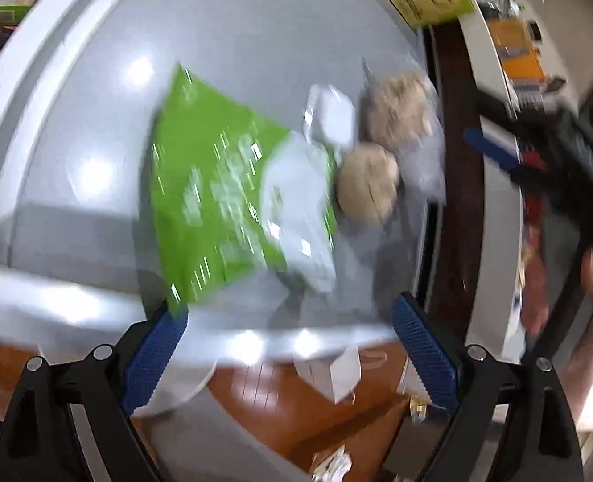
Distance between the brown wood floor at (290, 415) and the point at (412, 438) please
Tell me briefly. About 191.6 centimetres.
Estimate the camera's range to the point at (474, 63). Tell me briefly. Looks like 24.5 centimetres.
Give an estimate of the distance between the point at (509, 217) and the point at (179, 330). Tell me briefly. approx 28.5 centimetres
